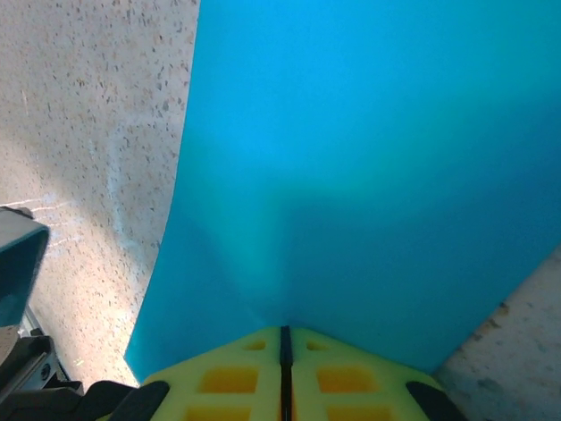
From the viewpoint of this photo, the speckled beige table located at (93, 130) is 169 millimeters away.
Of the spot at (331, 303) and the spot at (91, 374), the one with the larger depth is the spot at (91, 374).
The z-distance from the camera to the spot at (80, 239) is 227 millimeters.
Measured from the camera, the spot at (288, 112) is 81 millimeters away.
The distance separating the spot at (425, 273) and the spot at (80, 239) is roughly 226 millimeters.
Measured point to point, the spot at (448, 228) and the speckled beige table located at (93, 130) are 167 millimeters apart.
